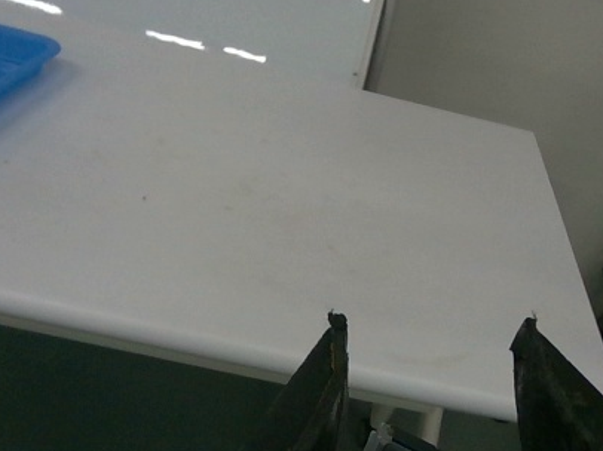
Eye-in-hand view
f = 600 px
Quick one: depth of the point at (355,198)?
625 millimeters
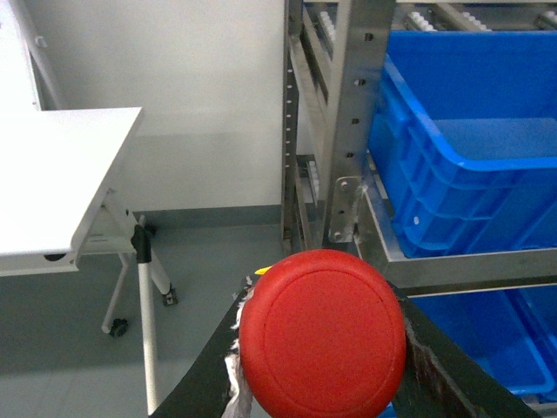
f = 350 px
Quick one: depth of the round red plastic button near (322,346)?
69 millimeters
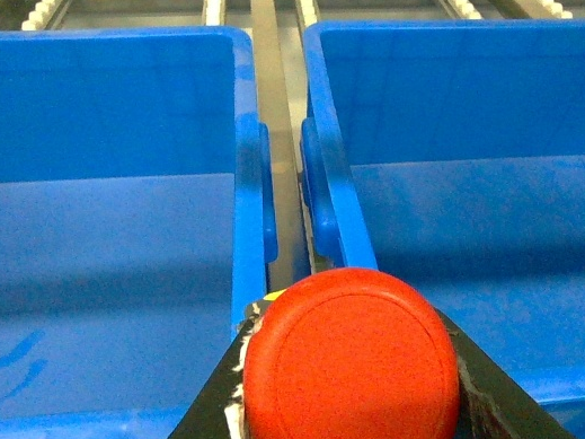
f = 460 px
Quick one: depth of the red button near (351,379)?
69 millimeters
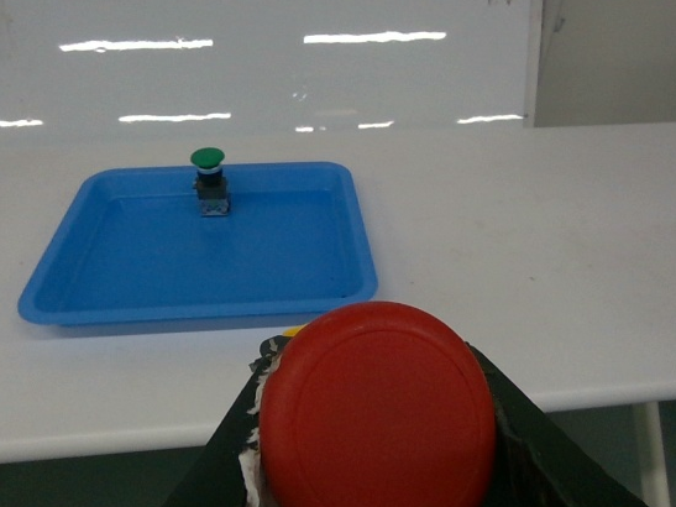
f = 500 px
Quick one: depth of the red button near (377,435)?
70 millimeters
